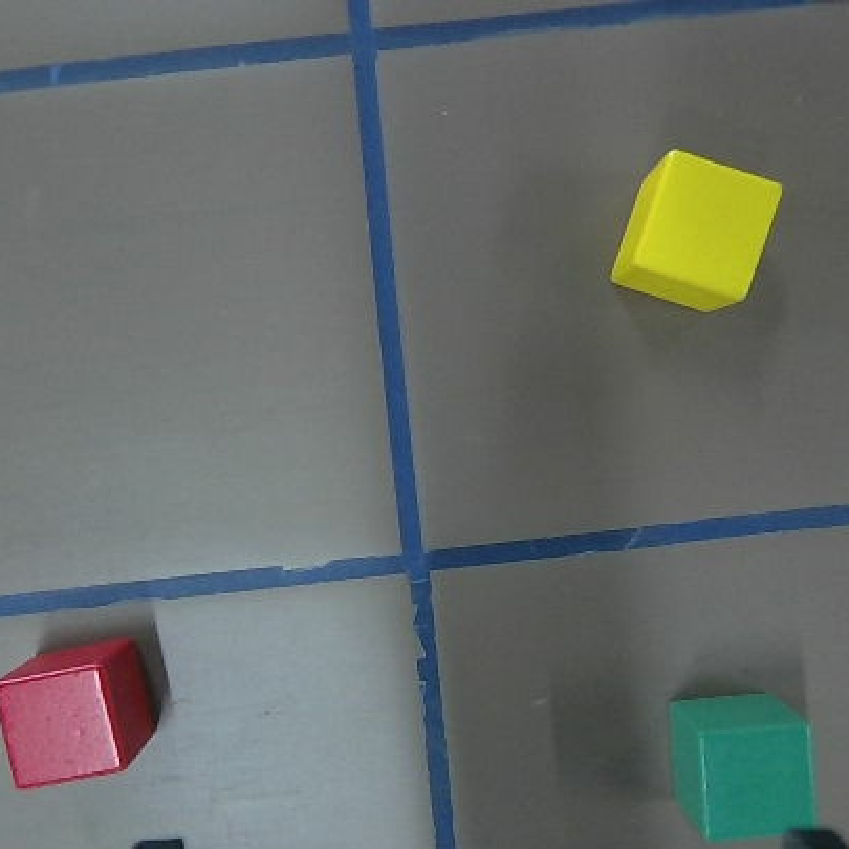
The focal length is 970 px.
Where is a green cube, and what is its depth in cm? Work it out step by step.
Pixel: (743, 766)
Opposite edges: (737, 697), (749, 837)
Apparent size = √((749 - 737)² + (837 - 697)²) = 141 px
Physical size ≈ 6.1 cm
Depth = focal length · physical size / apparent size = 970 · 6.1 / 141 = 42.0 cm
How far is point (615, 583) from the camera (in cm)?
45.7
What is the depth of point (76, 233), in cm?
44.1
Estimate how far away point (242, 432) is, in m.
0.45
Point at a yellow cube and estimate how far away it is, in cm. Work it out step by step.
Pixel: (692, 246)
Opposite edges: (674, 301), (719, 163)
Apparent size = √((719 - 674)² + (301 - 163)²) = 145 px
Physical size ≈ 5.8 cm
Depth = focal length · physical size / apparent size = 970 · 5.8 / 145 = 38.8 cm
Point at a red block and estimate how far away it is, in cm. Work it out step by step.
Pixel: (76, 707)
Opposite edges: (3, 729), (149, 698)
Apparent size = √((149 - 3)² + (729 - 698)²) = 149 px
Physical size ≈ 6.4 cm
Depth = focal length · physical size / apparent size = 970 · 6.4 / 149 = 41.7 cm
